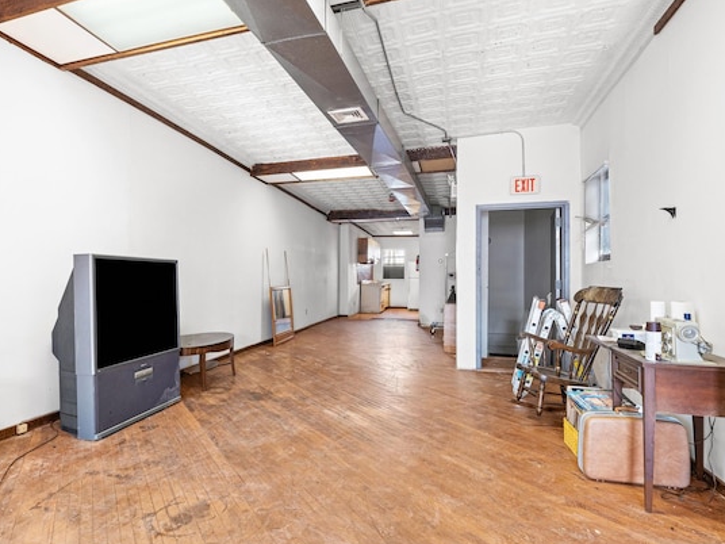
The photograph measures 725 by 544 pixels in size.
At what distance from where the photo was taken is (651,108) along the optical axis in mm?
3133

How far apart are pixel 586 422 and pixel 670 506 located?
1.72 ft

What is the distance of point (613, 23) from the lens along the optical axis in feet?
9.94

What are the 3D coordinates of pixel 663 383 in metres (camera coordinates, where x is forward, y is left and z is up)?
(2.10, -1.52, -0.57)

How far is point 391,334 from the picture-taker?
8.66 meters

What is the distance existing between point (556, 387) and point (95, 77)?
5.83m

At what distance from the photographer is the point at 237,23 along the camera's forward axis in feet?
9.22

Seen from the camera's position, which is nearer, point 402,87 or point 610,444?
point 610,444

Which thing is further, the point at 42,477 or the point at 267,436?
the point at 267,436

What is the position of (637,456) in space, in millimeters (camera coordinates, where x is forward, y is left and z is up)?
(2446, -1633, -1105)

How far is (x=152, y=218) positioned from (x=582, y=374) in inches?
179

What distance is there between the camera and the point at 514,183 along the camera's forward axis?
16.9 ft

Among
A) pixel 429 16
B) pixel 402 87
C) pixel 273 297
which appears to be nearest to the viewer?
pixel 429 16

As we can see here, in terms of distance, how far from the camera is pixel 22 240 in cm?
293

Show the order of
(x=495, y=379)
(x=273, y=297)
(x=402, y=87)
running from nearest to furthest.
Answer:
(x=402, y=87) → (x=495, y=379) → (x=273, y=297)

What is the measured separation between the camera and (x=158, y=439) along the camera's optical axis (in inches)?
115

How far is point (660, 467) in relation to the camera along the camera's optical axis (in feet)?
7.79

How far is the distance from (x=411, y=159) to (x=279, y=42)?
356cm

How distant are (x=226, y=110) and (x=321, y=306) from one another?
22.3 ft

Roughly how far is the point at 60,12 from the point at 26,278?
1.96 meters

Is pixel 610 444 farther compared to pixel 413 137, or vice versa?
pixel 413 137

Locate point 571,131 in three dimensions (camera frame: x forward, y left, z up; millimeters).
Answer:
(5017, -2529, 1704)

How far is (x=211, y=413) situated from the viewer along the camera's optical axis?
352cm
